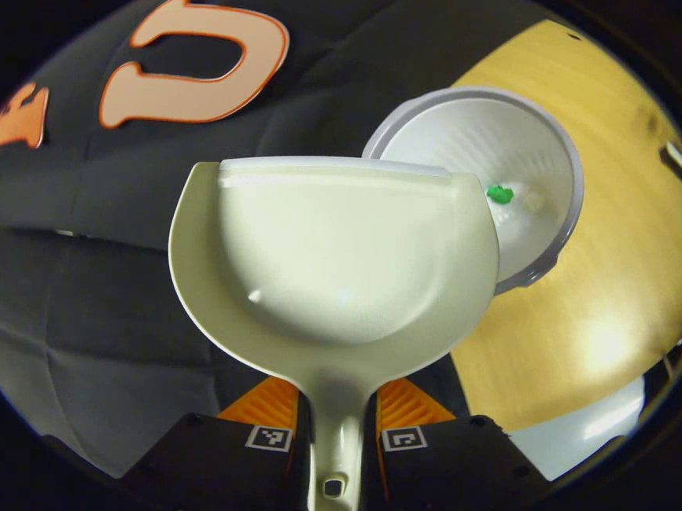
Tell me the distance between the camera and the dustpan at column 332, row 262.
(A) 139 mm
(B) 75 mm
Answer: (A) 139 mm
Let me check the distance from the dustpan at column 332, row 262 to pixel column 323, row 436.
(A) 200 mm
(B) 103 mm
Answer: (B) 103 mm
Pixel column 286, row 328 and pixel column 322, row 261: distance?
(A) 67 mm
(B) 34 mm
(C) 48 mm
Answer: (C) 48 mm
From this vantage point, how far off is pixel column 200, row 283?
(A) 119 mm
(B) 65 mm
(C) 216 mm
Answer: (A) 119 mm
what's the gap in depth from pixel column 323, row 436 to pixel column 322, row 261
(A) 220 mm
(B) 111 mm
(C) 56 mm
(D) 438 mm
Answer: (C) 56 mm
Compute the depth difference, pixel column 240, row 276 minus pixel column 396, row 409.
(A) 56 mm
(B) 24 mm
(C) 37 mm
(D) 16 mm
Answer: (A) 56 mm
